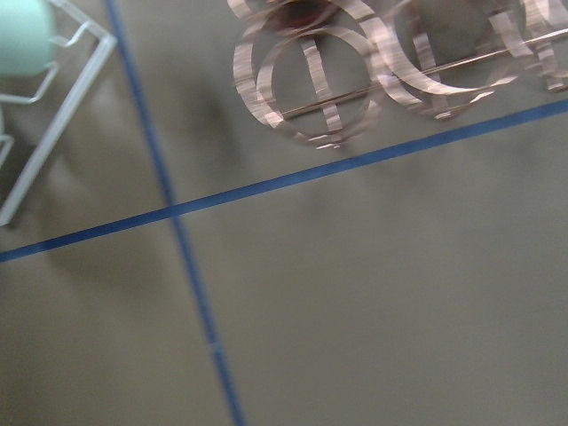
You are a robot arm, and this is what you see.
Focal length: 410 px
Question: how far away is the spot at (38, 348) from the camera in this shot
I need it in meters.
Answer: 0.428m

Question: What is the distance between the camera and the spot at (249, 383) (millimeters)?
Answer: 390mm

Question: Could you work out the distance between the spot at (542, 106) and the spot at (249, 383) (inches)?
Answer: 13.7in

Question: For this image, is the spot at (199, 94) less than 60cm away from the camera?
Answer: Yes

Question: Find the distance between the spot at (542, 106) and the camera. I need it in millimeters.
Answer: 328mm

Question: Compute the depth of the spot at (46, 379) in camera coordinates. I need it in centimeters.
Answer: 42.9cm

